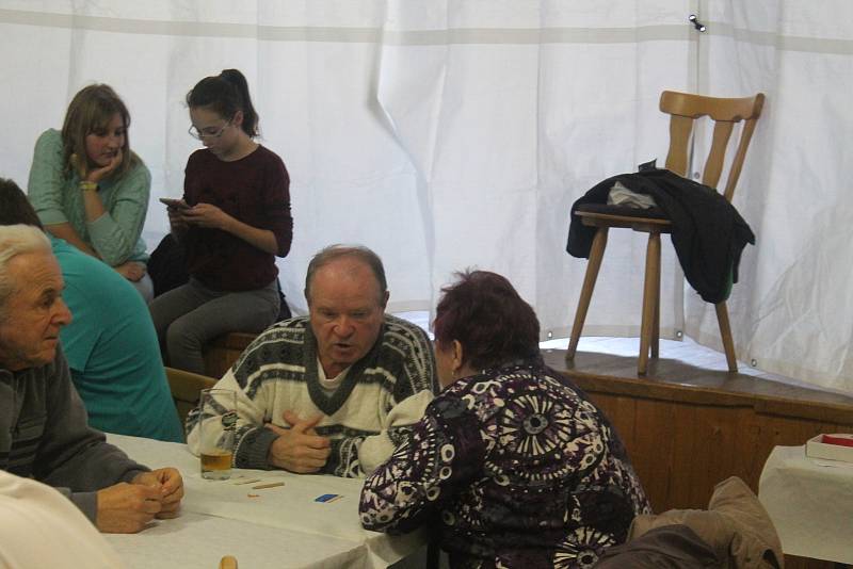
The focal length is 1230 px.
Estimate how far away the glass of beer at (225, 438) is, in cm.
249.0
